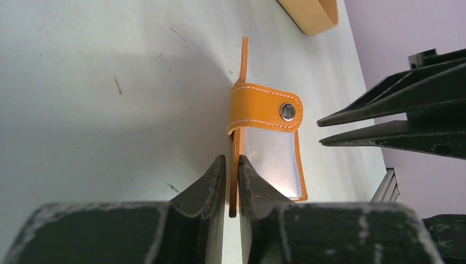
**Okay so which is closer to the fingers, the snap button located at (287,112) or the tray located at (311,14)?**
The nearer one: the snap button.

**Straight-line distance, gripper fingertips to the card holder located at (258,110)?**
1.8 inches away.

